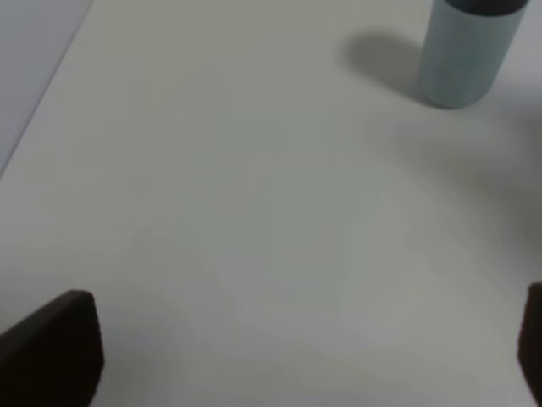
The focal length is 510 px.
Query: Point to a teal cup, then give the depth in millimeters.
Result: (466, 51), 372 mm
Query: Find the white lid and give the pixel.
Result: Not in the image.
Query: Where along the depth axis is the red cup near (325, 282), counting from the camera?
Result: Red cup not visible.
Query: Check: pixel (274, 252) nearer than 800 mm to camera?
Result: Yes.
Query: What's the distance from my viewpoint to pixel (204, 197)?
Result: 392 mm.
